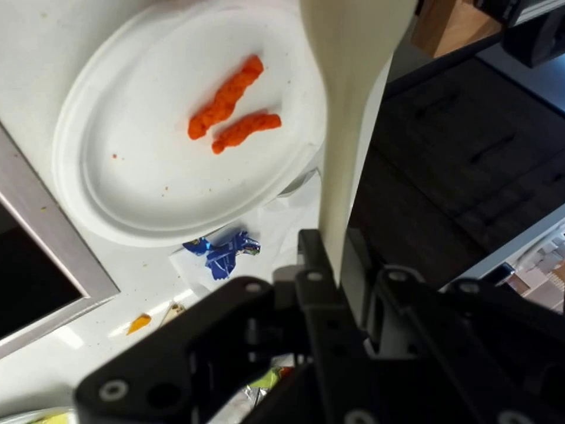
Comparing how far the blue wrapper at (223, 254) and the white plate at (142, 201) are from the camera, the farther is the blue wrapper.
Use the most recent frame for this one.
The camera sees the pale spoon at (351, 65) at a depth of 142 millimetres.
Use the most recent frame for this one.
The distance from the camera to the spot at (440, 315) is 104 millimetres.
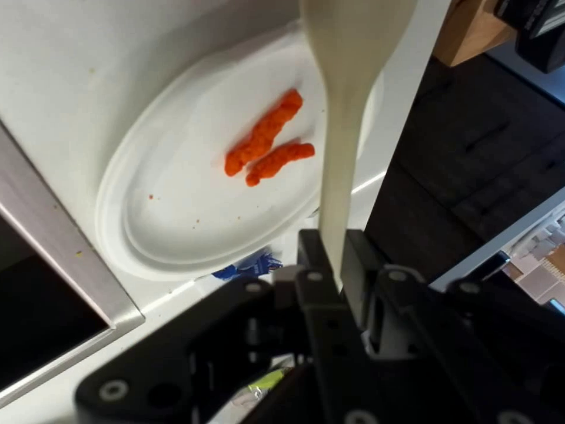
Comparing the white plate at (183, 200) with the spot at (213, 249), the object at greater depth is the spot at (213, 249).
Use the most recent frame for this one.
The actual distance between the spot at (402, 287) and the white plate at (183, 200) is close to 112 millimetres.
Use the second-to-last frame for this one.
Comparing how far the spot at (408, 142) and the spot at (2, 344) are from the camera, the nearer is the spot at (2, 344).
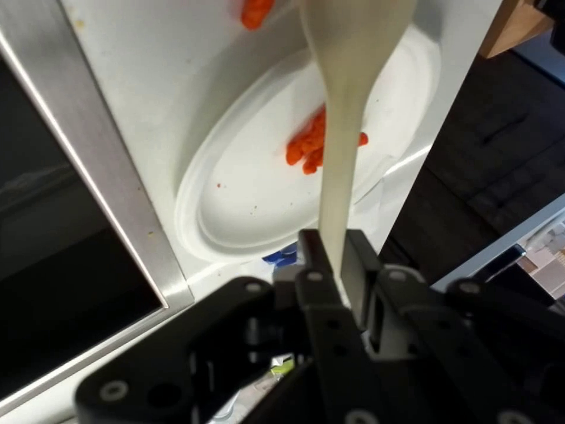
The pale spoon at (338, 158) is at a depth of 156 millimetres.
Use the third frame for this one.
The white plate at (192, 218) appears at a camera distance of 178 millimetres.
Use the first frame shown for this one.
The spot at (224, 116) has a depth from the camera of 196 millimetres.
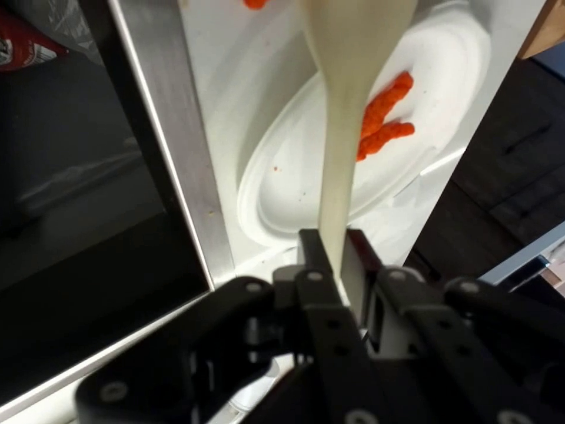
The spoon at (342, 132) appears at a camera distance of 152 millimetres.
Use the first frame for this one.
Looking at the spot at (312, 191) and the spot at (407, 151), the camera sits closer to the spot at (312, 191).
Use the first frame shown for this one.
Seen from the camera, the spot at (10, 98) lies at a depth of 143 millimetres.
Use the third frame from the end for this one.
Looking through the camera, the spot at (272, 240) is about 260 millimetres away.
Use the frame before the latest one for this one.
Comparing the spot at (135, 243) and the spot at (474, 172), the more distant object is the spot at (474, 172).
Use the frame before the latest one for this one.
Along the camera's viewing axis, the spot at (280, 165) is 214 millimetres out.
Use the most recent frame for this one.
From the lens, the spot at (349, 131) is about 152 millimetres away.
